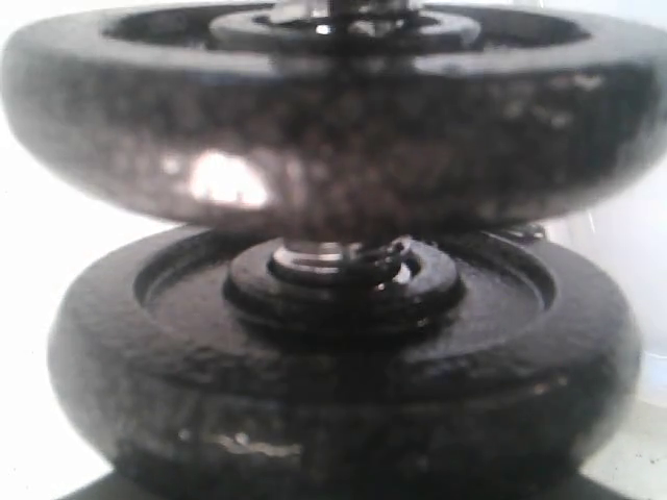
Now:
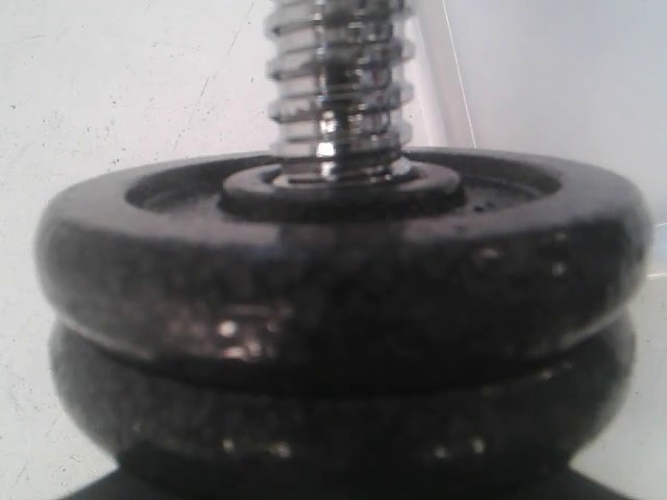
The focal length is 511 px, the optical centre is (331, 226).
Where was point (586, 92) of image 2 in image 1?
out of view
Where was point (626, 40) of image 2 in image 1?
out of view
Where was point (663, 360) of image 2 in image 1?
out of view
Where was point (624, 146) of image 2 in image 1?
out of view
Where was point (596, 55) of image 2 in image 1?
out of view
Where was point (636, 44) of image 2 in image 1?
out of view
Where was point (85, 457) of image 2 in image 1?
out of view
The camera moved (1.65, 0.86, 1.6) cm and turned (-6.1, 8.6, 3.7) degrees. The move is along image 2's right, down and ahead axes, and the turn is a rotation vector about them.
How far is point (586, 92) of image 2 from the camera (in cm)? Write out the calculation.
Same point in image 1: out of view, so can't triangulate
Depth ≈ 19.9 cm
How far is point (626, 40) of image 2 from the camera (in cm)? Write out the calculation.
Same point in image 1: out of view, so can't triangulate
Depth ≈ 20.1 cm
